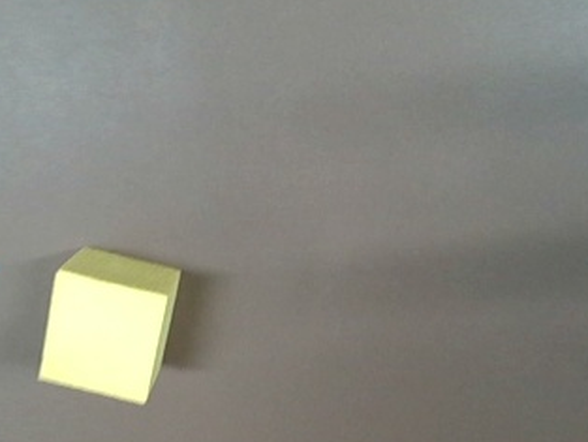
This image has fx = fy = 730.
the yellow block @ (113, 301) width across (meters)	0.062
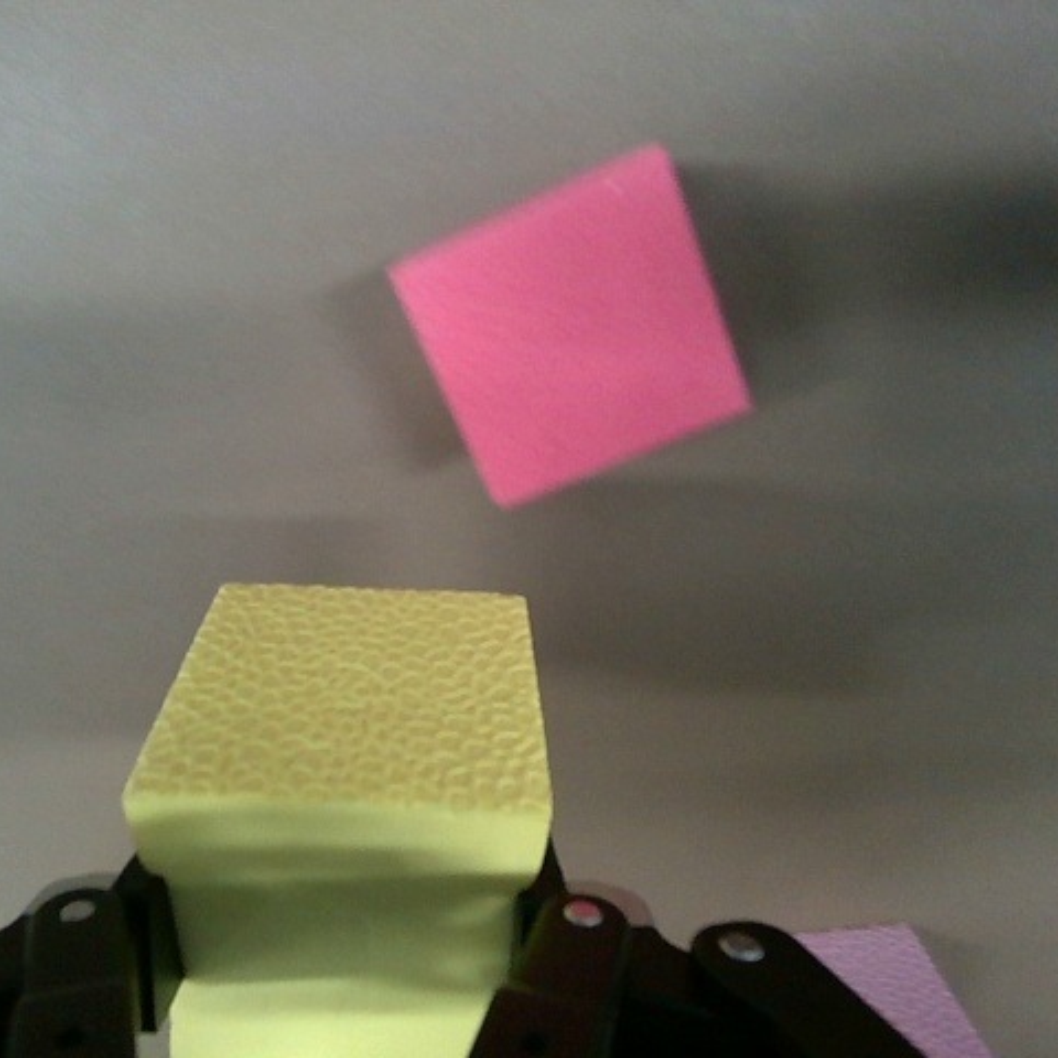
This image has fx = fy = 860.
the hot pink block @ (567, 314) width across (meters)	0.059
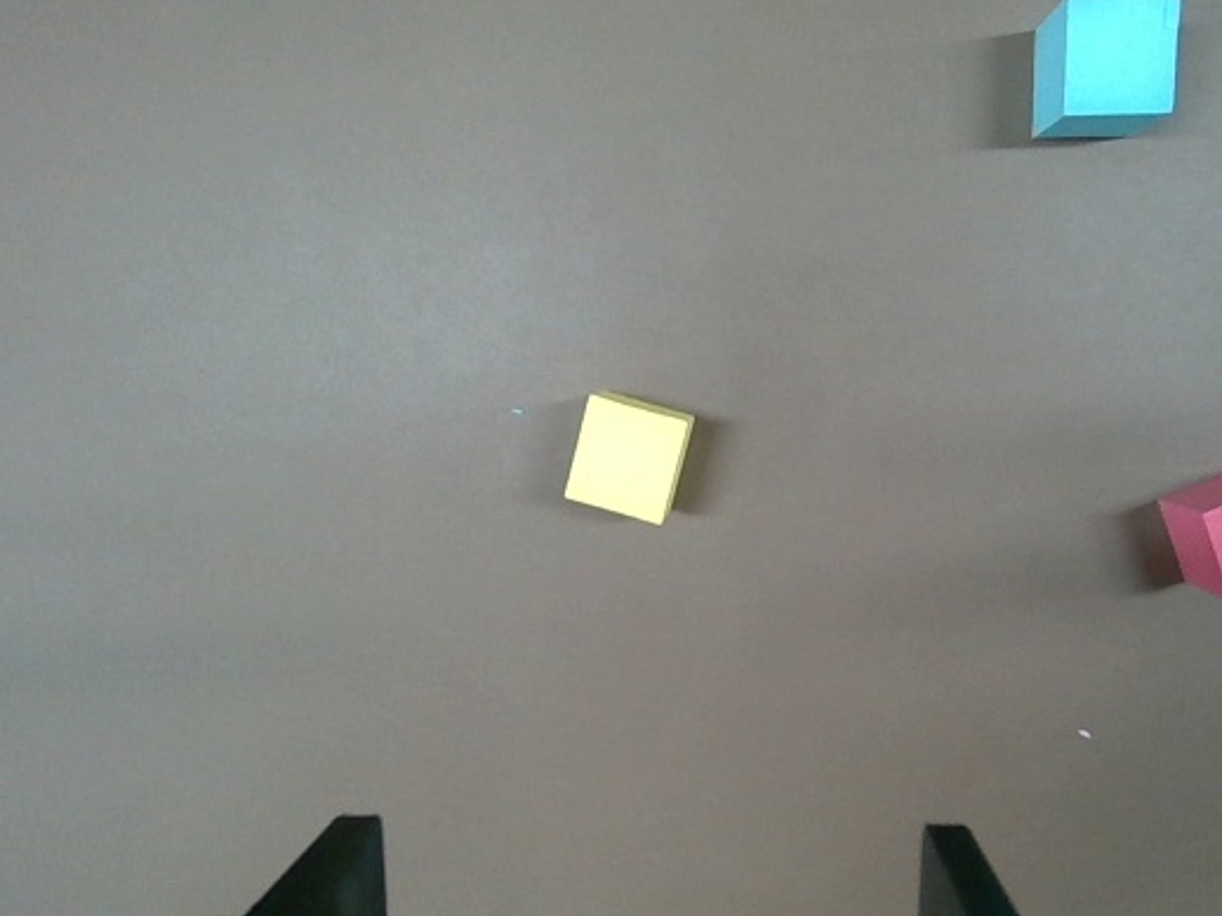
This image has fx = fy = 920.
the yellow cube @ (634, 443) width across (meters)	0.060
